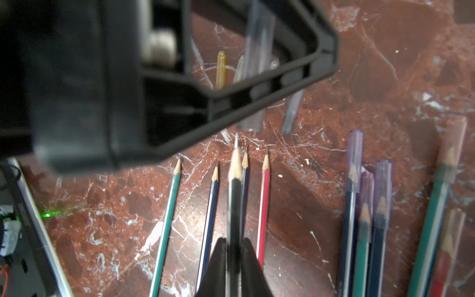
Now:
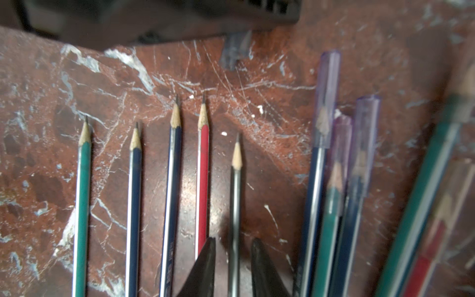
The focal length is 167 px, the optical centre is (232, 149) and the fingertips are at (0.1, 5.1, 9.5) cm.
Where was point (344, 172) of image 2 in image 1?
[370, 210]
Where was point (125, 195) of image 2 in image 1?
[201, 214]
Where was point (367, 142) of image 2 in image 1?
[386, 191]
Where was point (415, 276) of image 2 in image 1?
[432, 296]
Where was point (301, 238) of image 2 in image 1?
[340, 260]
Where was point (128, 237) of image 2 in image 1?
[202, 249]
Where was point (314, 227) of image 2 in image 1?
[350, 251]
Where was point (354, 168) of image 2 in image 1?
[377, 208]
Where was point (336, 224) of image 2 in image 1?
[367, 250]
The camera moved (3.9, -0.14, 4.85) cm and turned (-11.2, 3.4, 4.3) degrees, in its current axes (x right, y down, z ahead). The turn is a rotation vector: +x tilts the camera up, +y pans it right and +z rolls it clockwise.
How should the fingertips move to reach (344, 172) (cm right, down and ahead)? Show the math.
In image 1: (370, 210)
Lens distortion: small
Without the rotation = (370, 210) rotated by (11.2, -3.4, -4.3) degrees = (351, 164)
Parallax in y = 164 - 172 = -8 px, too small to triangulate
Estimated depth ≈ 8.6 cm
Right of the camera = (x - centre x) · depth / focal length = (344 - 232) · 8.6 / 167 = 5.8 cm
Down from the camera = (y - centre y) · depth / focal length = (172 - 149) · 8.6 / 167 = 1.2 cm
Offset = (right, down, depth) - fingertips = (5.8, 1.2, 8.6) - (0.1, 5.1, 9.5) = (5.7, -3.9, -0.9) cm
Between the fingers? no
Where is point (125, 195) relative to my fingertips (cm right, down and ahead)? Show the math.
In image 1: (201, 214)
Lens distortion: small
Without the rotation = (201, 214) rotated by (11.2, -3.4, -4.3) degrees = (196, 182)
Parallax in x = 196 - 125 = 71 px
Pixels from centre = 196 - 232 = -36 px
Depth = (focal length · move right - pixels from centre · move ahead) / parallax = (167 · 3.9 - (-36) · 4.85) / 71 = (651.3 - (-174.6)) / 71 = 825.9 / 71 = 11.6 cm
Right of the camera ≈ -7.4 cm
Down from the camera ≈ 3.0 cm
Offset = (right, down, depth) - fingertips = (-7.4, 3.0, 11.6) - (0.1, 5.1, 9.5) = (-7.5, -2.1, 2.1) cm
Between the fingers? no
